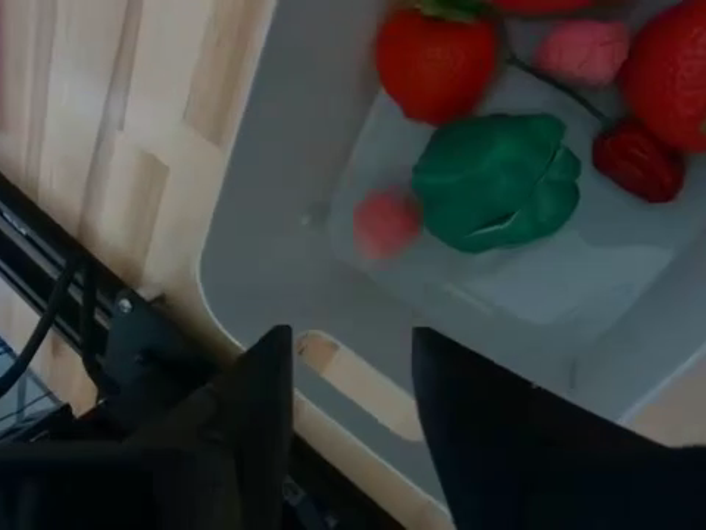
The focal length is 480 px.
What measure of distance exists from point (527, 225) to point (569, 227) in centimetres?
5.1

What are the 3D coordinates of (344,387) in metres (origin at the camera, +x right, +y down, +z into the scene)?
(-0.005, 0.068, 0.263)

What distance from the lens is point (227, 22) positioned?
221 mm

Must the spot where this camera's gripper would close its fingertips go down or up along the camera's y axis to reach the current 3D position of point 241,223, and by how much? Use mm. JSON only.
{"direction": "up", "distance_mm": 36}

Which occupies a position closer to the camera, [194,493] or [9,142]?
[194,493]

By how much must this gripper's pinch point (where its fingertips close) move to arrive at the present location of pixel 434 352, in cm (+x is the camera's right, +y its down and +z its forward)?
(1.6, -0.3, -1.7)

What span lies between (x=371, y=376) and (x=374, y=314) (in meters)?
0.06

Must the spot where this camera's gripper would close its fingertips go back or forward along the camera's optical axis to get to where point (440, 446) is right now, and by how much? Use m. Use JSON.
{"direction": "back", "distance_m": 0.020}

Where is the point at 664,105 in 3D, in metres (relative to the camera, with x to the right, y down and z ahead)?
(0.084, -0.044, 0.137)

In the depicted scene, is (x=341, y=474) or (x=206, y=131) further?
(x=341, y=474)

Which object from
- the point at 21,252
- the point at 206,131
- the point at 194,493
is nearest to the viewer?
the point at 194,493

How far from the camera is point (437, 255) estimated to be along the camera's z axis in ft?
0.70

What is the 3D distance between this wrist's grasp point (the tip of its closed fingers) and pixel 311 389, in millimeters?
62

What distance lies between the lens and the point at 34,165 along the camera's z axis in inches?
12.77

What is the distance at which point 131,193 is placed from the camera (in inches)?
11.35

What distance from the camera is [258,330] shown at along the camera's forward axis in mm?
174

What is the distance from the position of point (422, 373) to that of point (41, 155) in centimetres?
33.4

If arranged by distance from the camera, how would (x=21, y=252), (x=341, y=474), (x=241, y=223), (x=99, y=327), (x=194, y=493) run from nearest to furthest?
(x=194, y=493), (x=241, y=223), (x=341, y=474), (x=99, y=327), (x=21, y=252)

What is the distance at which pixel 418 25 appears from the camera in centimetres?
15.4

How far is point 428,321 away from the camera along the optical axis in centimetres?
22.5

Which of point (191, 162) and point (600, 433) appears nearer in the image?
point (600, 433)

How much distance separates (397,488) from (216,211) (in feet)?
0.64

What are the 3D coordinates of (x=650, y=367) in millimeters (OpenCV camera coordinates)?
(85, 30, 144)

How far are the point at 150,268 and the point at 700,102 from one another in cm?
28.4

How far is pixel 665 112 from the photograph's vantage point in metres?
0.14

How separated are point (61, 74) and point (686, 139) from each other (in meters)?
0.32

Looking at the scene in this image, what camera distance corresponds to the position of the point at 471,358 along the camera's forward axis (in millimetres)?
89
